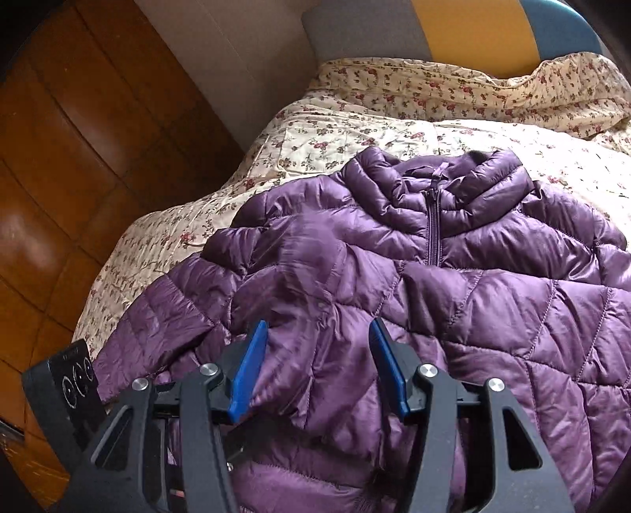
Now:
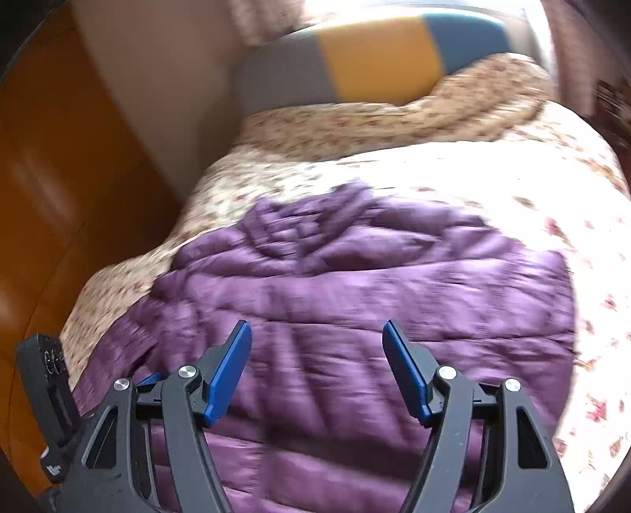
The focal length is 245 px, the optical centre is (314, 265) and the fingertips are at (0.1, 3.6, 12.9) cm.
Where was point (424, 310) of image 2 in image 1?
[591, 345]
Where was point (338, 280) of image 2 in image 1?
[506, 285]
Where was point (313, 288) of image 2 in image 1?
[472, 290]
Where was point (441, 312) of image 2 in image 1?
[604, 351]
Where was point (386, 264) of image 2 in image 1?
[550, 272]
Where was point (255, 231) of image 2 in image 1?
[365, 188]
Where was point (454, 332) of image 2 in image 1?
[611, 377]
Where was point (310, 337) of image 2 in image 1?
[469, 364]
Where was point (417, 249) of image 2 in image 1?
[579, 261]
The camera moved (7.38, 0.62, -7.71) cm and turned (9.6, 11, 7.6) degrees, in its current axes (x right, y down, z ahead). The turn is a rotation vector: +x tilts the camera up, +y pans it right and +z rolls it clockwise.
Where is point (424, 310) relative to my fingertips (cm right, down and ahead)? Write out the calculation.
Match in image 1: (591, 345)
Lens distortion: too large to triangulate
Estimated depth ≈ 16.4 cm
Right of the camera ≈ 8.1 cm
Down from the camera ≈ 3.3 cm
Offset = (right, down, depth) - fingertips = (8.1, 3.3, 16.4) - (0.1, 3.6, 12.9) = (8.0, -0.3, 3.5) cm
Is that point where the fingertips would close? no
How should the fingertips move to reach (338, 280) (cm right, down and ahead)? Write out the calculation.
Match in image 1: (506, 285)
Lens distortion: too large to triangulate
Estimated depth ≈ 20.9 cm
Right of the camera = (x - centre x) × depth / focal length = (338 - 314) × 20.9 / 245 = 2.0 cm
Down from the camera = (y - centre y) × depth / focal length = (280 - 265) × 20.9 / 245 = 1.3 cm
Offset = (right, down, depth) - fingertips = (2.0, 1.3, 20.9) - (0.1, 3.6, 12.9) = (1.9, -2.3, 8.0) cm
Is that point where the fingertips would close? no
